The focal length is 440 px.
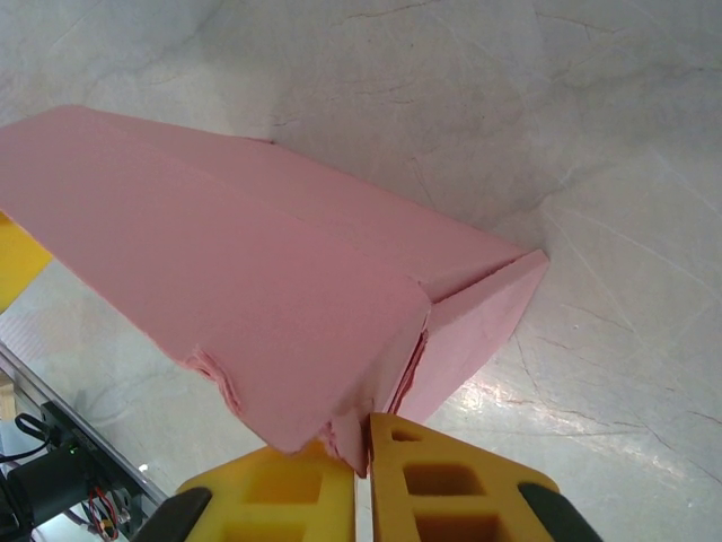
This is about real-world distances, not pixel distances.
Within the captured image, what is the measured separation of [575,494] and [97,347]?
0.413 meters

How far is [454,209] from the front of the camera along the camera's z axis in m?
0.185

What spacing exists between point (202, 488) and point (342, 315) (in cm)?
3.6

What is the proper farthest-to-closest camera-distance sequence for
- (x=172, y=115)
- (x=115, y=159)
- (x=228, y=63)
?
(x=172, y=115), (x=228, y=63), (x=115, y=159)

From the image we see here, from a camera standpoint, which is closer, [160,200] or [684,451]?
[160,200]

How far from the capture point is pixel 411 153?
191 mm

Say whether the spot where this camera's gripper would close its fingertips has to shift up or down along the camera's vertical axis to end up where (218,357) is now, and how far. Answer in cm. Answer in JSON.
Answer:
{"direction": "up", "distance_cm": 2.0}

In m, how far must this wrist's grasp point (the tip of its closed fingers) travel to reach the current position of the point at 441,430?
0.131

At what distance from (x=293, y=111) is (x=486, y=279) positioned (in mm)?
150

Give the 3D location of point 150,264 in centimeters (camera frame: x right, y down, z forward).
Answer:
(-4.4, -0.2, 9.5)

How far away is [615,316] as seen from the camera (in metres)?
0.158

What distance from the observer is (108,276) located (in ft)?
0.308

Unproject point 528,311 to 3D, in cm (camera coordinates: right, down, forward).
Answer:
(6.9, 1.5, 17.6)

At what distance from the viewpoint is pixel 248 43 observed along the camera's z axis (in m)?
0.232

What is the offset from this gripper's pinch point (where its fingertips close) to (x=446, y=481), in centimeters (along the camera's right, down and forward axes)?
(1.3, -0.1, -2.1)

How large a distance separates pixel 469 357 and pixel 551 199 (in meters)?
0.068

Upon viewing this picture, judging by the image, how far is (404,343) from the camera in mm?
84

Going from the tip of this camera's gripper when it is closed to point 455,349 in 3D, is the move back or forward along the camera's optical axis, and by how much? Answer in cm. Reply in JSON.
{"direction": "forward", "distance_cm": 2.4}

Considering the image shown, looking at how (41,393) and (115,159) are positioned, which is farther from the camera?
(41,393)

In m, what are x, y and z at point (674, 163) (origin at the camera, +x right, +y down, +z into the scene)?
(0.101, -0.035, 0.139)

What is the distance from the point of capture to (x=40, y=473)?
434 millimetres

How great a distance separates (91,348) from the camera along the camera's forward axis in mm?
426

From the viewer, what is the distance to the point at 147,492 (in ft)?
1.383

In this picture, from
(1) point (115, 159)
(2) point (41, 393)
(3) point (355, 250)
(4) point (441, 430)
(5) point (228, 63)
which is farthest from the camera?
(2) point (41, 393)

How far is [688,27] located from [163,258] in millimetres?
161

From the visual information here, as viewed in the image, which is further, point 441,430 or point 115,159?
point 441,430

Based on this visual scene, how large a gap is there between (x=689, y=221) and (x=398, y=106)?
115mm
